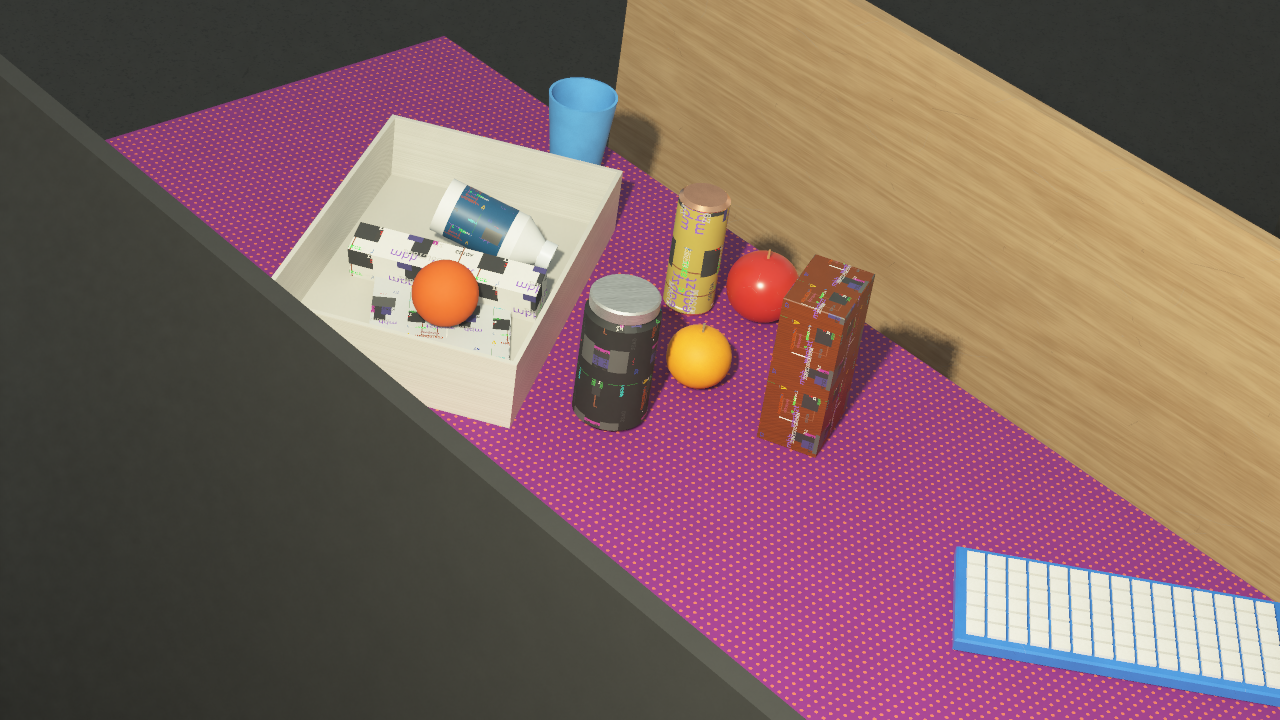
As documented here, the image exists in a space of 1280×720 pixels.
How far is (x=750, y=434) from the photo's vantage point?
7.441 ft

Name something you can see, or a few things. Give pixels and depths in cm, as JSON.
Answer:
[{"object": "box", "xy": [815, 355], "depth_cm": 218.8}]

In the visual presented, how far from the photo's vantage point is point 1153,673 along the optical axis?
6.691 feet

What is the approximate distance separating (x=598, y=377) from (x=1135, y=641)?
54.8 cm

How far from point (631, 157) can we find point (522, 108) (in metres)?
0.457

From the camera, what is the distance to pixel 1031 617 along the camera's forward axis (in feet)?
6.805

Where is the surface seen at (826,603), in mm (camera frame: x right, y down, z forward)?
(166, 217, 2081)

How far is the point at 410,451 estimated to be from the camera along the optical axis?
1811 mm

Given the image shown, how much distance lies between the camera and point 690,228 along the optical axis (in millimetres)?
2354

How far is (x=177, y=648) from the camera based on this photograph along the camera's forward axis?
2249 mm

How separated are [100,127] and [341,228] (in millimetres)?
1918

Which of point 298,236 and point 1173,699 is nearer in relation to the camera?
point 1173,699

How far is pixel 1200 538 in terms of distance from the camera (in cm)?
262.9

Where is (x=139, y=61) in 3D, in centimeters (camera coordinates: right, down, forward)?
(-94.4, -56.3, 440.9)

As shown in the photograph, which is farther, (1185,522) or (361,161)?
(1185,522)

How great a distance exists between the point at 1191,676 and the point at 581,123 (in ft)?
2.978

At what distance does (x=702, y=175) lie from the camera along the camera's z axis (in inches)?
120.53

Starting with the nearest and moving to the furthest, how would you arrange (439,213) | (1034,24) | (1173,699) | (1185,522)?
1. (1173,699)
2. (439,213)
3. (1185,522)
4. (1034,24)
